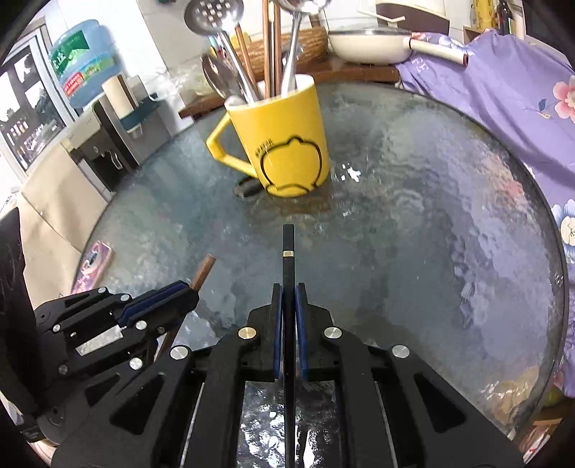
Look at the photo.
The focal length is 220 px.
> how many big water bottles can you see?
just one
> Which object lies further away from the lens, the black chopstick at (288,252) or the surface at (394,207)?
the surface at (394,207)
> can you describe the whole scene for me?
a black gripper is reaching over a shiny dark tabletop with rounded edges, with a thin dark stick between its fingers. further back there's a yellow mug full of utensils, and a white pan sits behind it. a purple floral cloth is on the right and a big water bottle is off to the left.
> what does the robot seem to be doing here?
handling a thin dark stick
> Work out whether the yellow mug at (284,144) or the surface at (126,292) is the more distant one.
the surface at (126,292)
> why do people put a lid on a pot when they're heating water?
it keeps the heat in so the water boils faster.
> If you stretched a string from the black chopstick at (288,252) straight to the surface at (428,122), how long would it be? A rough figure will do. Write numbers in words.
twelve inches
